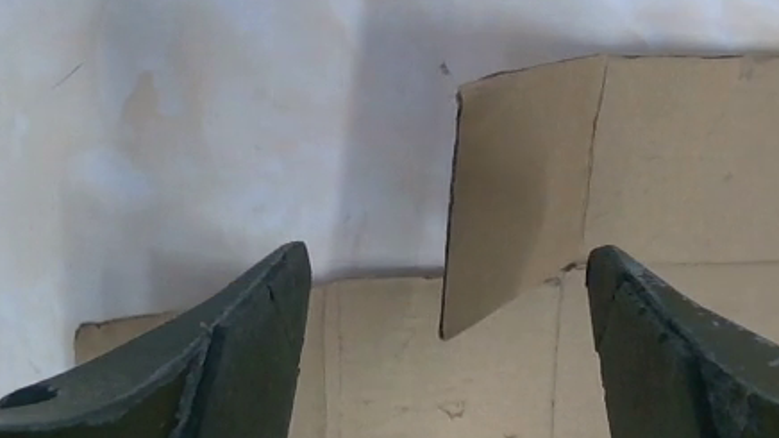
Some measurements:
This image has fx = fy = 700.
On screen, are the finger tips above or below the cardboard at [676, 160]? below
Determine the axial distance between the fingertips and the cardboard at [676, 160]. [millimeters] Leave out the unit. 47
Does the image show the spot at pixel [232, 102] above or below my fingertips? above
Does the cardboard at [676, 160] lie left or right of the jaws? right
